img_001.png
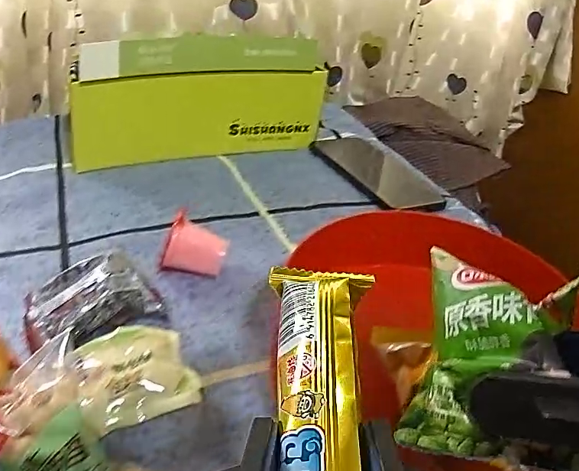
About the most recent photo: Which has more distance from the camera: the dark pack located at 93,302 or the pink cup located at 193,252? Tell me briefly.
Looks like the pink cup.
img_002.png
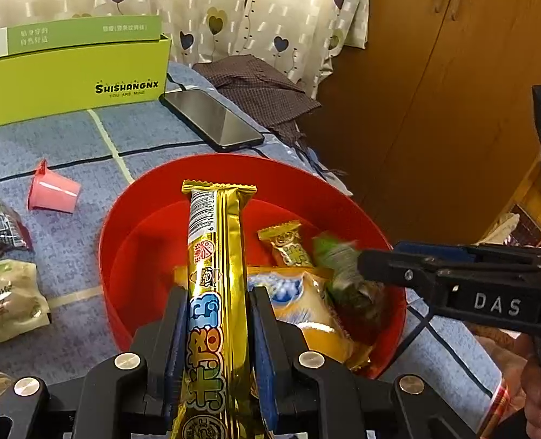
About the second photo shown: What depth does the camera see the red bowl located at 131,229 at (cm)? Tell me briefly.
It's 24 centimeters away.
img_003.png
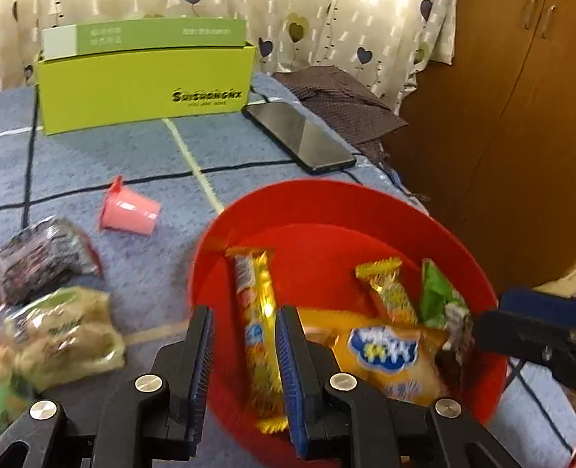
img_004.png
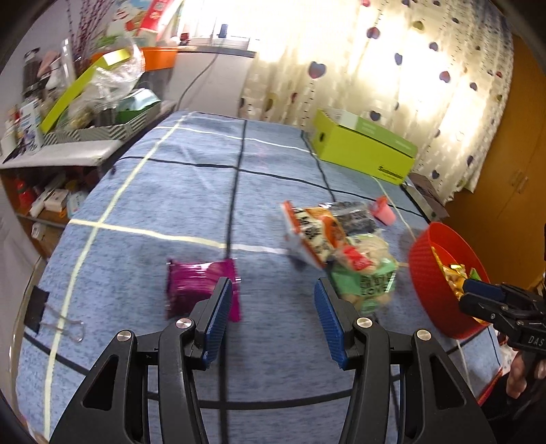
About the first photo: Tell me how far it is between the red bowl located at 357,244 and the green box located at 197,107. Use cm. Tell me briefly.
roughly 24 centimeters
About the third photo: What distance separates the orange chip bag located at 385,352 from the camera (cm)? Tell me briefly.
Approximately 17 centimeters.
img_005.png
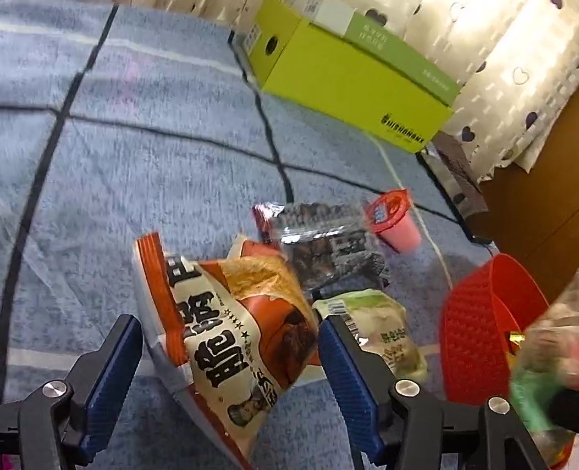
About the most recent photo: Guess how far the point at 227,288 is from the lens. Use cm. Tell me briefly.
Approximately 11 centimeters.
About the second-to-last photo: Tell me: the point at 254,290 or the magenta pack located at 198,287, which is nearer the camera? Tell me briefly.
That's the magenta pack located at 198,287.
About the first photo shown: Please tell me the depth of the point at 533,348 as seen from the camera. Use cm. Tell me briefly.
Looks like 13 centimeters.
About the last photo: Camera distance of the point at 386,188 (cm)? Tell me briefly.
The point at 386,188 sits about 34 centimeters away.
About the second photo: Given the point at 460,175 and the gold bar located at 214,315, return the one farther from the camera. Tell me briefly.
The more distant is the point at 460,175.
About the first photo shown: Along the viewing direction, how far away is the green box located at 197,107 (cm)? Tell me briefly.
Looks like 46 centimeters.
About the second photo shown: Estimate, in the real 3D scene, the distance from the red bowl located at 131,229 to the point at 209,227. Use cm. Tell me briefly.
Around 14 centimeters.
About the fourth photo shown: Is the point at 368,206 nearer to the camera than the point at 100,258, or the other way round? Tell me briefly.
That would be the point at 100,258.
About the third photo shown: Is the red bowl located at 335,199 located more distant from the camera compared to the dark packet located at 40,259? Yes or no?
yes
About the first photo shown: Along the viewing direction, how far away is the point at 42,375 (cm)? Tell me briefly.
That's 18 centimeters.
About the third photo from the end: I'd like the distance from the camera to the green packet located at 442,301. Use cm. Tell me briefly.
22 centimeters.
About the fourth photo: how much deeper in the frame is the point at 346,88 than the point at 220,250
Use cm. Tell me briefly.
About 41 centimeters.
